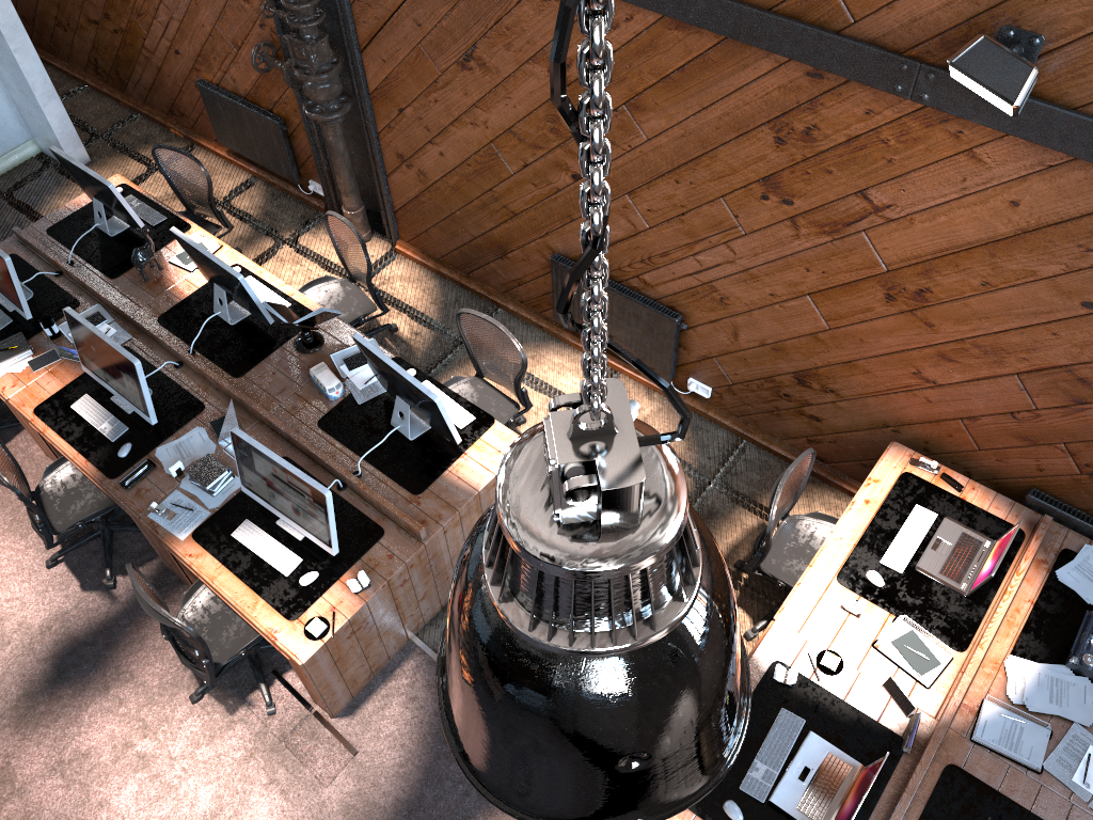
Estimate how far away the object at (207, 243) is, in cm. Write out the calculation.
Edges: (208, 238), (180, 268)
Physical size ≈ 28.5 cm
Size in pixels = sqrt((208 - 180)^2 + (268 - 238)^2) = 41 px
Focal length ≈ 950 px
Distance from the camera = focal length * physical size / size in pixels = 950 * 28.5 / 41 = 660.4 cm
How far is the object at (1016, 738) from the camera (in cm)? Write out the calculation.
Edges: (977, 716), (1046, 749)
Physical size ≈ 34.7 cm
Size in pixels = sqrt((1046 - 977)^2 + (749 - 716)^2) = 76 px
Distance from the camera = focal length * physical size / size in pixels = 950 * 34.7 / 76 = 433.8 cm
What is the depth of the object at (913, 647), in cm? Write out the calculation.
Edges: (885, 627), (941, 672)
Physical size ≈ 34.6 cm
Size in pixels = sqrt((941 - 885)^2 + (672 - 627)^2) = 72 px
Distance from the camera = focal length * physical size / size in pixels = 950 * 34.6 / 72 = 456.5 cm
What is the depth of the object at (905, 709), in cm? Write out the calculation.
Edges: (889, 678), (911, 750)
Physical size ≈ 34.7 cm
Size in pixels = sqrt((911 - 889)^2 + (750 - 678)^2) = 75 px
Distance from the camera = focal length * physical size / size in pixels = 950 * 34.7 / 75 = 439.5 cm
